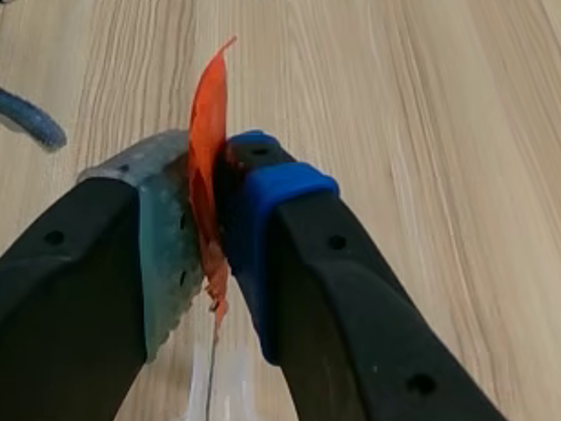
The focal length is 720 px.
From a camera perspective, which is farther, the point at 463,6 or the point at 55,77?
the point at 463,6

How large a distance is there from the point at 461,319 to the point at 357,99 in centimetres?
18.7

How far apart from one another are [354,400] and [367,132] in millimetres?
469

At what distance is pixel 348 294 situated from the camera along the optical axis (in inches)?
3.12

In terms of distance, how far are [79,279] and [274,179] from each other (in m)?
0.033

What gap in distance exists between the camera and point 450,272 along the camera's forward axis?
470 mm

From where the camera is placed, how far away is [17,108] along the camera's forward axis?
254 mm

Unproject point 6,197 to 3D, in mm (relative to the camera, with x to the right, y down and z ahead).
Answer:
(-171, -8, 448)

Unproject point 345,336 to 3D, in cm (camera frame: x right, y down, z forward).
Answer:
(0.7, 1.2, 7.3)

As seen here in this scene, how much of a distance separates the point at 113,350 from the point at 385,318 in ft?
0.138

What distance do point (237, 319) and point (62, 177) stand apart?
149 millimetres

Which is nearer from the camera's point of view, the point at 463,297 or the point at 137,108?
the point at 463,297

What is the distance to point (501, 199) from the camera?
512mm

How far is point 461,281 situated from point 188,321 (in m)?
0.178

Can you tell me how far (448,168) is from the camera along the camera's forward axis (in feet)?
1.705

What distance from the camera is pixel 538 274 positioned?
1.575ft

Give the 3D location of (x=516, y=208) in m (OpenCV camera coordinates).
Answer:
(0.168, -0.002, 0.508)

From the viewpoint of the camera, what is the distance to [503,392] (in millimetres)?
428

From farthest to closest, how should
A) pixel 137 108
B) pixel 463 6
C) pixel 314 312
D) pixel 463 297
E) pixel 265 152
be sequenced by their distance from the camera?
pixel 463 6 > pixel 137 108 > pixel 463 297 > pixel 265 152 > pixel 314 312

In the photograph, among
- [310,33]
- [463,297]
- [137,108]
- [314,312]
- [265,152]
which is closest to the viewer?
[314,312]

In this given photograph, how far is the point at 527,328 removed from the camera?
455 millimetres

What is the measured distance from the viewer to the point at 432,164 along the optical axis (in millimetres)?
520

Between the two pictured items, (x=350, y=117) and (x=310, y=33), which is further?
(x=310, y=33)
